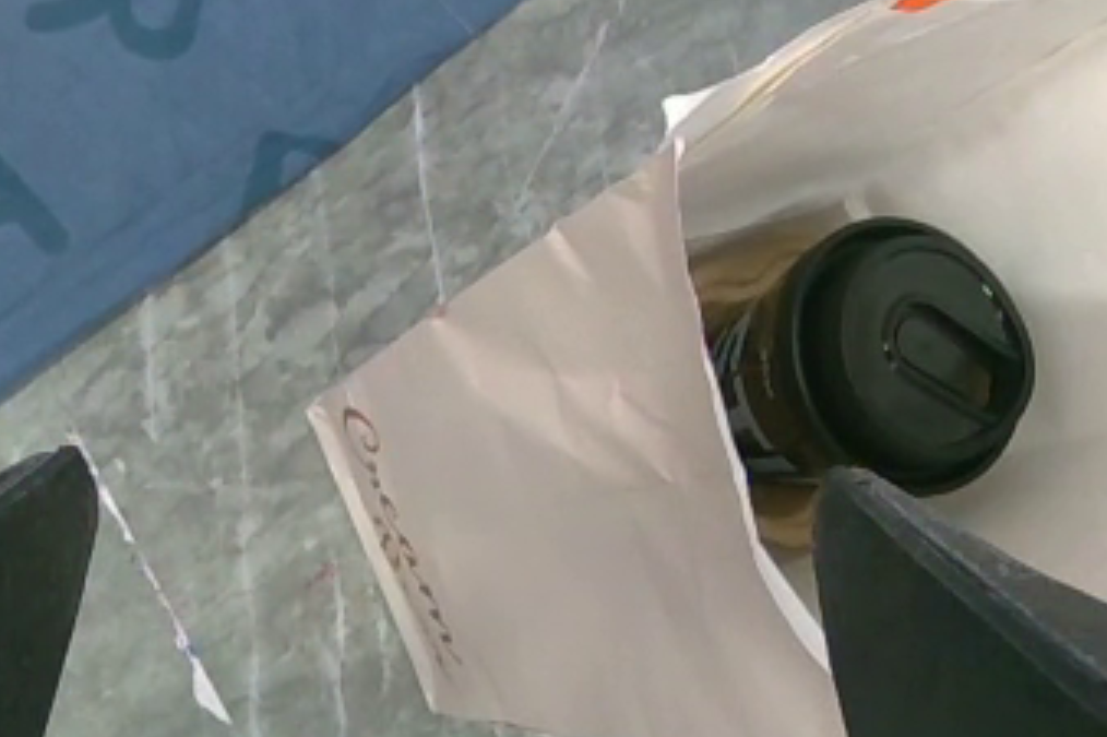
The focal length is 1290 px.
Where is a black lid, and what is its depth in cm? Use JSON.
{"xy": [915, 361], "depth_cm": 39.1}
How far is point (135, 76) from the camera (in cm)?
44.3
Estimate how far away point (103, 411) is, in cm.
42.0
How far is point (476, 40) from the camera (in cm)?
49.6
